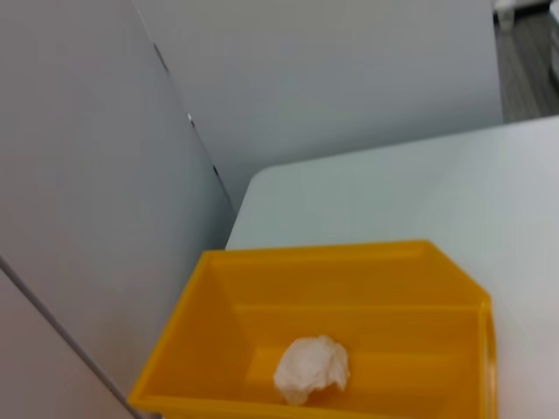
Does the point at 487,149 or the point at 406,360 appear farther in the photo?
the point at 487,149

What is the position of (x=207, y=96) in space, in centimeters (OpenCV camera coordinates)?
(-8.7, -15.2, 70.1)

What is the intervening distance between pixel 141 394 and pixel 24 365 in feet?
0.272

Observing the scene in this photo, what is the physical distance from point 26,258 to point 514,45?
227.1 cm

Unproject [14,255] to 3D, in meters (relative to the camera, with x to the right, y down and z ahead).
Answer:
(-0.177, 0.030, 0.366)

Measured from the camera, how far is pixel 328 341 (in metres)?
0.435

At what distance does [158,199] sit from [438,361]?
0.329 m

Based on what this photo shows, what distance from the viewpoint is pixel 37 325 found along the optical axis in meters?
0.375

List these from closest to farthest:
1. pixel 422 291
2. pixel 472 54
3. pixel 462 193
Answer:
pixel 422 291 → pixel 462 193 → pixel 472 54

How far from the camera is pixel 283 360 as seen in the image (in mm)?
431

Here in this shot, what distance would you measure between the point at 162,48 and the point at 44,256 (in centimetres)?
36.0

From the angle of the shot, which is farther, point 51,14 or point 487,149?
point 487,149

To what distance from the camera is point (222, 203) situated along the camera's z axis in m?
0.767

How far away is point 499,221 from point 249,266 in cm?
26.0

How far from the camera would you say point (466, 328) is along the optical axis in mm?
390

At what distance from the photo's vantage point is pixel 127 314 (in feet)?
1.573

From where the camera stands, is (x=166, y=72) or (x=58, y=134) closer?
(x=58, y=134)

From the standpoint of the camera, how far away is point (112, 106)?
1.739 ft

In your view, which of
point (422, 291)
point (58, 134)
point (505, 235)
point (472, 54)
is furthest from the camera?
point (472, 54)

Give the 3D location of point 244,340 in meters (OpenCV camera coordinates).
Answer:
(-0.025, 0.114, 0.472)

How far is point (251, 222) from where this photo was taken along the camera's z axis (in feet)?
2.151

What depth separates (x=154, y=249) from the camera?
1.804 feet

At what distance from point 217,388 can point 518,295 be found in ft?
0.852
